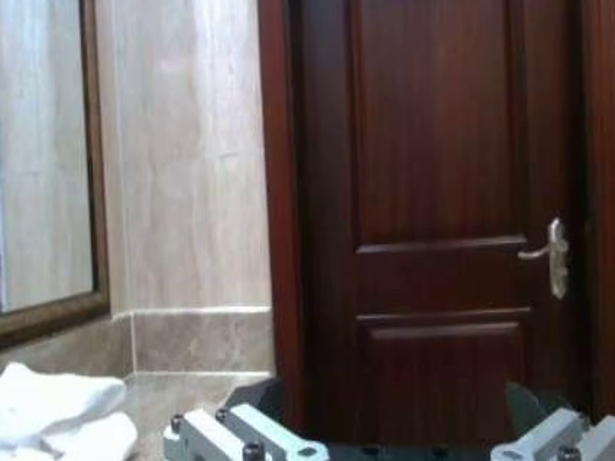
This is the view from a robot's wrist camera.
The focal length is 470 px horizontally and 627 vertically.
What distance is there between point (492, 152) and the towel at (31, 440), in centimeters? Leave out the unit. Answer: 105.2
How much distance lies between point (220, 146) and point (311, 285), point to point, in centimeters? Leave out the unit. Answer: 35.4
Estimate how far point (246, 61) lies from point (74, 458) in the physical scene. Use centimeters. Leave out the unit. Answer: 76.3
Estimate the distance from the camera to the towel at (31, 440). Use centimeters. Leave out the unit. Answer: 79.4
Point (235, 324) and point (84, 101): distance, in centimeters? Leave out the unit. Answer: 51.8
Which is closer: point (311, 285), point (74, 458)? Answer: point (74, 458)
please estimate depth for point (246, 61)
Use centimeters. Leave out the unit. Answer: 122.5
